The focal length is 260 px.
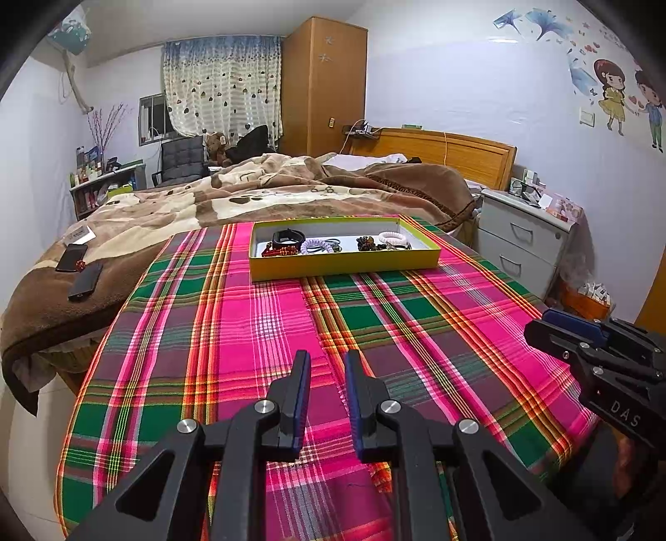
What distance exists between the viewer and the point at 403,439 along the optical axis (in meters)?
0.061

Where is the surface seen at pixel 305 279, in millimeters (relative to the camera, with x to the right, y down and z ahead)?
(-33, -15, 335)

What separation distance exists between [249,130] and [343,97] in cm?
110.3

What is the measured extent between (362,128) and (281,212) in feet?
5.339

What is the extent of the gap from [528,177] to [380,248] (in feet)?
3.938

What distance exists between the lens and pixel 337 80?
1.675 meters

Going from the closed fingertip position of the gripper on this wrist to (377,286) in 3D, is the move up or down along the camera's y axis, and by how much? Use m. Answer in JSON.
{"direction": "up", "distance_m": 0.041}

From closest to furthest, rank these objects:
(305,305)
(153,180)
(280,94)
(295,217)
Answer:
1. (305,305)
2. (295,217)
3. (153,180)
4. (280,94)

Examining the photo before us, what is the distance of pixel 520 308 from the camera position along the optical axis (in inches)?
11.58

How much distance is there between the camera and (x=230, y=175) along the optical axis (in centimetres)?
125.2

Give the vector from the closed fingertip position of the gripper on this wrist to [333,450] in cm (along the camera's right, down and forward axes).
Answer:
(0.2, 7.2, 1.7)

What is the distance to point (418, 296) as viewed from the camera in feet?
1.022

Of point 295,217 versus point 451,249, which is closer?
point 451,249

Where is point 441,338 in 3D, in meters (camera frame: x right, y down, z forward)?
(0.116, 0.050, 0.245)

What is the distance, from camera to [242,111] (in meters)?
2.106

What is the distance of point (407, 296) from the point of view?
0.311 metres

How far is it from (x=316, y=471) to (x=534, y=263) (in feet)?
3.351

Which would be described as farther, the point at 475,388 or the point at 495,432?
the point at 475,388

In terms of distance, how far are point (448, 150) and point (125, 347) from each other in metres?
1.721

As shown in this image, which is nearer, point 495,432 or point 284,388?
point 284,388

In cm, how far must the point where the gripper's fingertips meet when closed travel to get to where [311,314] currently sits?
14.4

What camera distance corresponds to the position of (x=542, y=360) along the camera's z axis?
0.208 m

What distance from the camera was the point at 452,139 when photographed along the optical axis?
1.240m

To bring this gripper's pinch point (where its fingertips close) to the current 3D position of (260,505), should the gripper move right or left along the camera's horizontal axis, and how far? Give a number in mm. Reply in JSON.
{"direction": "left", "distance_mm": 16}

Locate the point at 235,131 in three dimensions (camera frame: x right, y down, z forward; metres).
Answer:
(-1.002, -1.691, 2.194)

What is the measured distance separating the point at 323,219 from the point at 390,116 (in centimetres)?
185.4

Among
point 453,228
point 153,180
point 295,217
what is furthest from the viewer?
point 153,180
